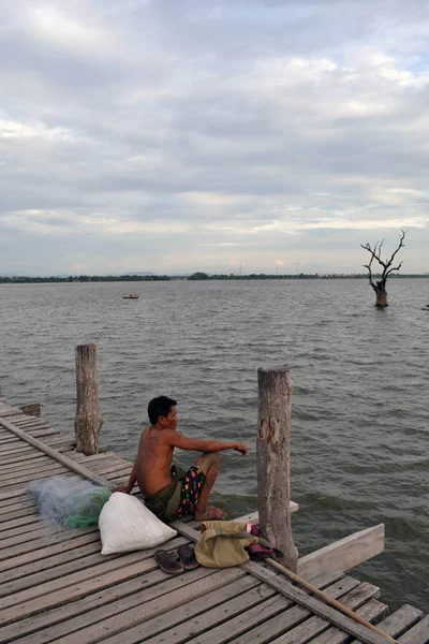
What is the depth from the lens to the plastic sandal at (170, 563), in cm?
510.5
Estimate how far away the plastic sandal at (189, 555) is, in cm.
519.5
